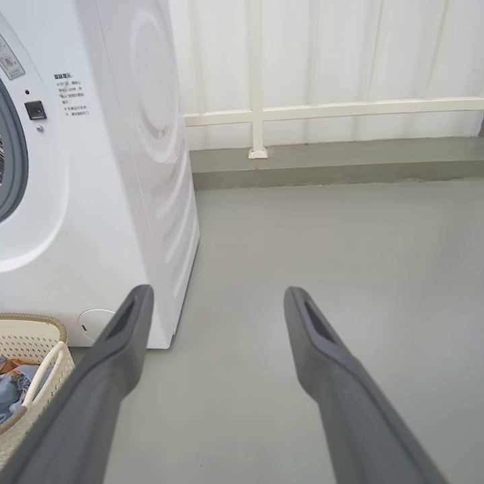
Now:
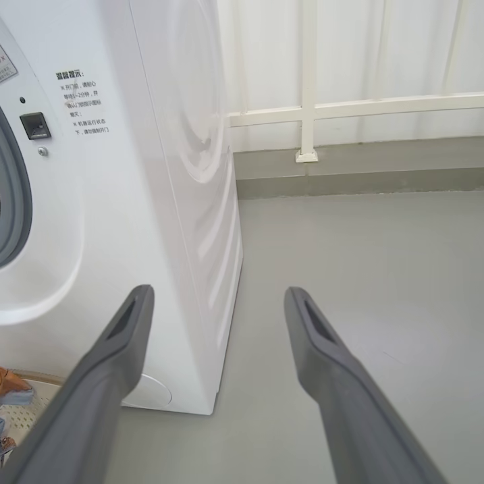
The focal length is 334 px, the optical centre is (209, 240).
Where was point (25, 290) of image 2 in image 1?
[16, 244]
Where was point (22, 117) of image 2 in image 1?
[26, 104]
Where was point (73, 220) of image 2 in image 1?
[59, 182]
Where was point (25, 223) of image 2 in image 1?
[21, 188]
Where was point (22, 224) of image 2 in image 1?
[18, 188]
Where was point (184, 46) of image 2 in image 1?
[144, 58]
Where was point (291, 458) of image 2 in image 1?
[230, 378]
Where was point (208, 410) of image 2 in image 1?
[166, 345]
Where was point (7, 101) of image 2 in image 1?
[15, 92]
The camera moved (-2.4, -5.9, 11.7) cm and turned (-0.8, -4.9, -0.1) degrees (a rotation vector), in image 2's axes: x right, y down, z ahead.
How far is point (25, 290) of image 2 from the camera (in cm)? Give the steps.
Match in image 1: (16, 244)
Lens distortion: small
Corrected for the turn = (16, 244) rotated by (0.8, 4.9, 0.1) degrees = (52, 239)
Disparity in y = 239 - 290 = -51 px
Pixels from centre = 239 - 240 = -1 px
Depth = (focal length * move down - pixels from centre * move ahead) / disparity = (334 * (-5.9) - (-1) * 11.7) / (-51) = (-1970.6 - (-11.7)) / (-51) = -1958.9 / (-51) = 38.4 cm
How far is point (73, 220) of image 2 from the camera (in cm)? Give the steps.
Match in image 1: (59, 182)
Lens distortion: small
Corrected for the turn = (59, 182) rotated by (0.8, 4.9, 0.1) degrees = (92, 179)
Disparity in y = 179 - 220 = -41 px
Pixels from centre = 179 - 240 = -61 px
Depth = (focal length * move down - pixels from centre * move ahead) / disparity = (334 * (-5.9) - (-61) * 11.7) / (-41) = (-1970.6 - (-713.7)) / (-41) = -1256.9 / (-41) = 30.7 cm
